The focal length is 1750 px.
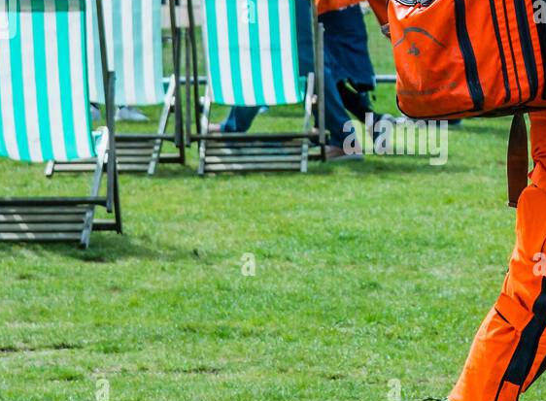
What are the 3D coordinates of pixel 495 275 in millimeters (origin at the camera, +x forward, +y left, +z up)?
(8060, -1033, -348)

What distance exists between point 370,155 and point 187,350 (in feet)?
16.2

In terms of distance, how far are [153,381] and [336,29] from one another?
5749 millimetres

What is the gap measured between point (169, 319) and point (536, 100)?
3227mm

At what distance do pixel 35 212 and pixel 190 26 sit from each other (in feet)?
7.96

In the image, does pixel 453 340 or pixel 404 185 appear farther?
pixel 404 185

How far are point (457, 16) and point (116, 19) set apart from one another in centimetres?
697

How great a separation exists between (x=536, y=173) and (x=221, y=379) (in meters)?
2.10

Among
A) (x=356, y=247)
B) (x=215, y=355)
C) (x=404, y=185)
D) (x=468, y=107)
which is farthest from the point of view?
(x=404, y=185)

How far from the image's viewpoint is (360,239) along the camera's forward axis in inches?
348

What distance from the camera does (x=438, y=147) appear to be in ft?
38.7

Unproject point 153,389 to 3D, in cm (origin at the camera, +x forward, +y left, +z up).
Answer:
(635, 43, -68)

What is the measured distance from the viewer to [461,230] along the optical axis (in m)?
9.06

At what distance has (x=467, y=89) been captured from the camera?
4.44 metres

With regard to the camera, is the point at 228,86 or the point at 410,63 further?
the point at 228,86

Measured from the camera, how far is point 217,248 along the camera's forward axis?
8794 millimetres

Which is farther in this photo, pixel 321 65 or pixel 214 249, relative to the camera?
pixel 321 65

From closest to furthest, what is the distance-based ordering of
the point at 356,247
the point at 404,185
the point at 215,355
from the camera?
1. the point at 215,355
2. the point at 356,247
3. the point at 404,185

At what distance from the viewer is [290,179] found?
1078cm

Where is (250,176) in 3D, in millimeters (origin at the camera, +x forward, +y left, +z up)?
(10942, 142, 152)

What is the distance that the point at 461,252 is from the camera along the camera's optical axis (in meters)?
8.54

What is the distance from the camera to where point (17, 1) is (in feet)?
30.8

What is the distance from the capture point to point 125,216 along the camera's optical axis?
9.74m
